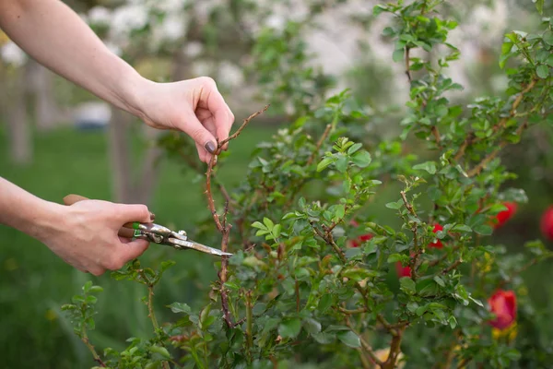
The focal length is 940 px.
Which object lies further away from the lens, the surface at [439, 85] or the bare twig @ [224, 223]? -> the surface at [439, 85]
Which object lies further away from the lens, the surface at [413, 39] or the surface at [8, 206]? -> the surface at [413, 39]
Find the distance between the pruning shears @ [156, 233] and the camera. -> 1.073 metres
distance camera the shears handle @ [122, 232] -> 1.074 metres
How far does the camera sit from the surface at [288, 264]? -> 0.963 metres
